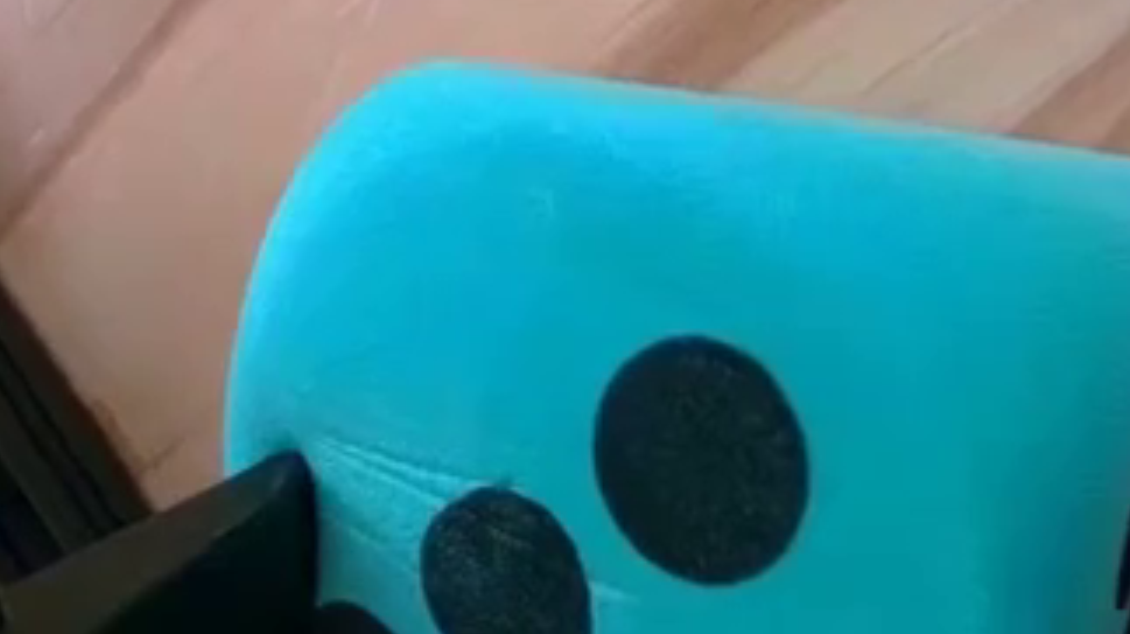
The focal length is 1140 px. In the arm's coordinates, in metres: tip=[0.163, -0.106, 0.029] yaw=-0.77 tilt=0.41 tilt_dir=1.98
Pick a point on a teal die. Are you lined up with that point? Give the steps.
Teal die: at (732, 530)
Spot straight below the gripper: (744, 495)
Offset right in the picture ~ 0.008 m
Offset up in the picture ~ 0.009 m (measured parallel to the ground, though from here the point appears below the landing spot)
Picture right, in the arm's axes = (cos(yaw), sin(yaw)) = (cos(-0.77), sin(-0.77)) = (0.718, -0.696)
Picture up, in the arm's axes = (-sin(yaw), cos(yaw)) = (0.696, 0.718)
Move = offset right * picture right + offset up * picture up = 0.008 * (0.718, -0.696) + 0.009 * (0.696, 0.718) = (0.012, 0.001) m
Target = tip + move = (0.163, -0.106) + (0.012, 0.001) = (0.175, -0.105) m
Distance to move = sqrt(0.012**2 + 0.001**2) = 0.012 m
Lined up (within 0.02 m)? 0.012 < 0.02, so yes
